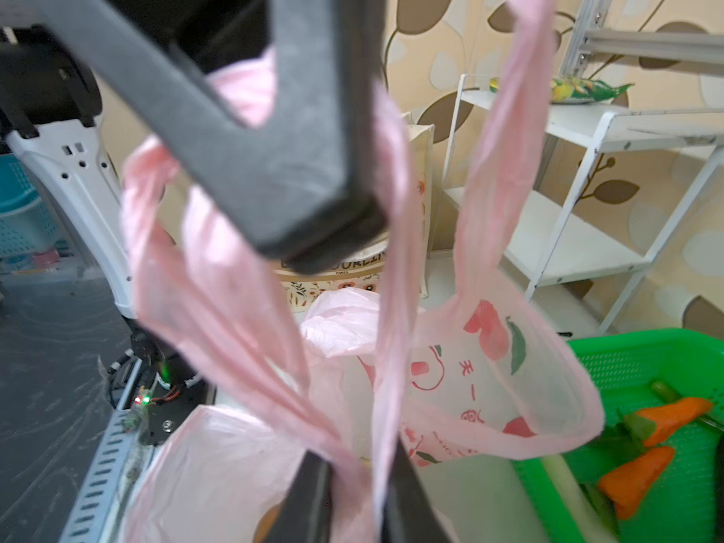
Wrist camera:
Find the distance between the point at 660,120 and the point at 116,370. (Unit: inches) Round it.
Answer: about 32 inches
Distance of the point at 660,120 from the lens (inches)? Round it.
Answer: about 15 inches
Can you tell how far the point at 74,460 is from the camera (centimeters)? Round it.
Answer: about 37 centimeters
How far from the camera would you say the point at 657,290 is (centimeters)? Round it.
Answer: about 54 centimeters
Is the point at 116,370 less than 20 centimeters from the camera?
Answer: no
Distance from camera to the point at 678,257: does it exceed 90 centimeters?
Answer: no
